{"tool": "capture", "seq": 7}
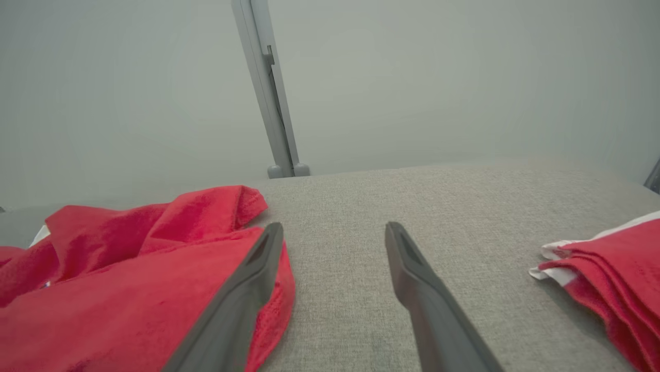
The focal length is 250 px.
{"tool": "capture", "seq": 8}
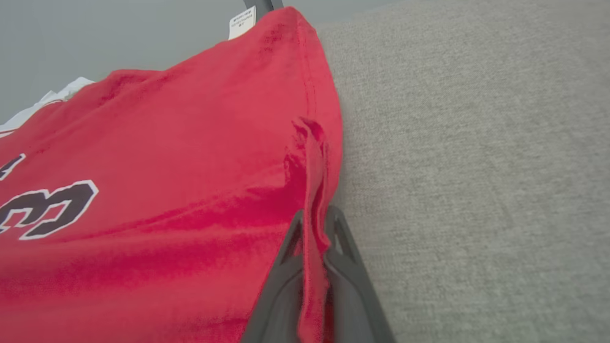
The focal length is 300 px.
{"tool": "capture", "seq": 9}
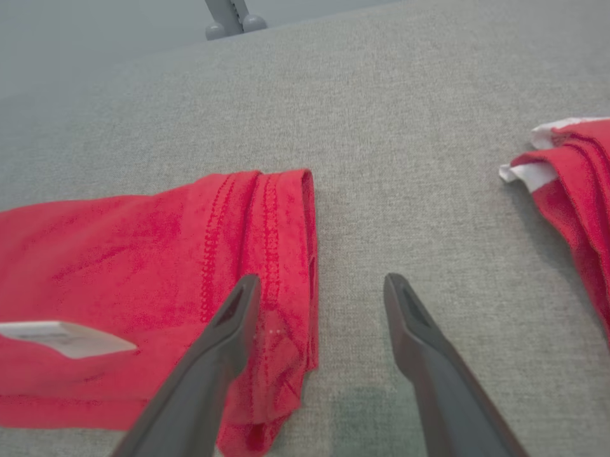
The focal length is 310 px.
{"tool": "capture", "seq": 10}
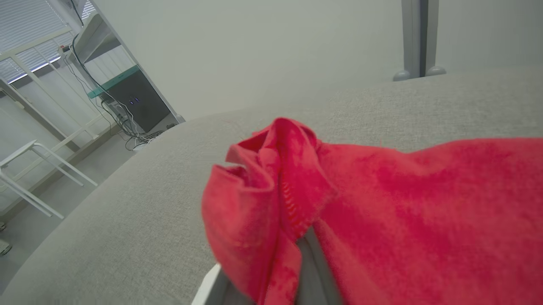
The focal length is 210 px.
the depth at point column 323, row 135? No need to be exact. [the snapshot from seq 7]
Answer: 24 inches
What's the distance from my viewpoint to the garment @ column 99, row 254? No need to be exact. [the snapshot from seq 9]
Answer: 6 inches
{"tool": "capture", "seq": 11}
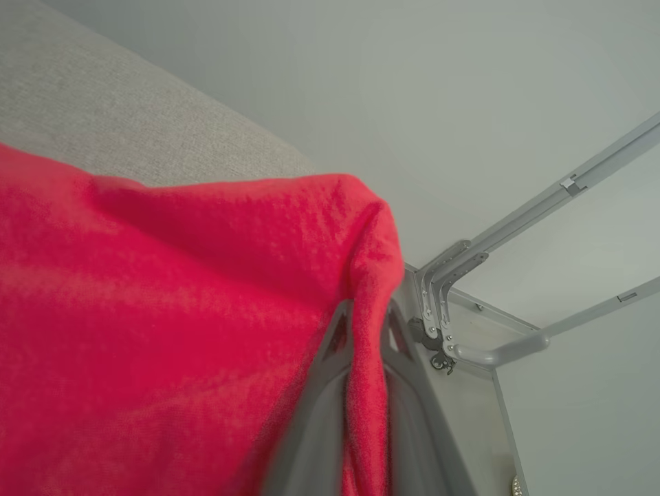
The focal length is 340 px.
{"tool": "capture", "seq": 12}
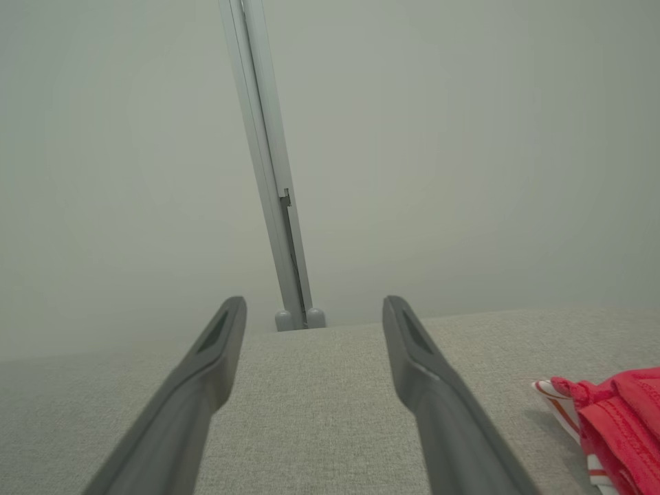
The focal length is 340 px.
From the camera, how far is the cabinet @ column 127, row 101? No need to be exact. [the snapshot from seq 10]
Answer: 68 inches
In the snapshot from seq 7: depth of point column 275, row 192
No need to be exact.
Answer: 12 inches
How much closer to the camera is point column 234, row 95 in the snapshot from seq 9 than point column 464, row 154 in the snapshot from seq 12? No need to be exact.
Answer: 16 inches
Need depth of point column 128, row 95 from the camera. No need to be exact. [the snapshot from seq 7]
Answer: 22 inches
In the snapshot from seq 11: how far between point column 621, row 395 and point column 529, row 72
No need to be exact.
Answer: 22 inches
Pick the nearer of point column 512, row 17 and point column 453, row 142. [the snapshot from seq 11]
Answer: Point column 512, row 17
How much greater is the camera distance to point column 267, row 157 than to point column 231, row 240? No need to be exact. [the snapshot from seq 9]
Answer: 2 inches
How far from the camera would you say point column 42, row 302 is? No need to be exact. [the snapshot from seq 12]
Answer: 29 inches
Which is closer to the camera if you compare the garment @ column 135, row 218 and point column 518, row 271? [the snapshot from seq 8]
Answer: Point column 518, row 271
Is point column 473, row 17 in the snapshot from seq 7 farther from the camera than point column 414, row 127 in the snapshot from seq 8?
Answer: Yes
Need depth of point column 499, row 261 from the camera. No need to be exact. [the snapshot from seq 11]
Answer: 33 inches
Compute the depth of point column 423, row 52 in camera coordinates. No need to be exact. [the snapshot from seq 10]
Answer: 18 inches
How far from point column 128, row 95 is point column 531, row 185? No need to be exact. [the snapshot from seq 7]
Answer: 30 inches
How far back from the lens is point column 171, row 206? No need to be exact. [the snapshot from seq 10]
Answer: 9 inches
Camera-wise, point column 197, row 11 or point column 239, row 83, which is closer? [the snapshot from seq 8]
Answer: Point column 239, row 83
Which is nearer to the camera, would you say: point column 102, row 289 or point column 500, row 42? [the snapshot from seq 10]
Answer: Point column 102, row 289
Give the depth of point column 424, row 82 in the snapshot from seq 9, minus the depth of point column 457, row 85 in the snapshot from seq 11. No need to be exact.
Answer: -15 inches
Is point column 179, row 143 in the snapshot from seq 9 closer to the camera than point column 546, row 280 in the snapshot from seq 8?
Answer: No
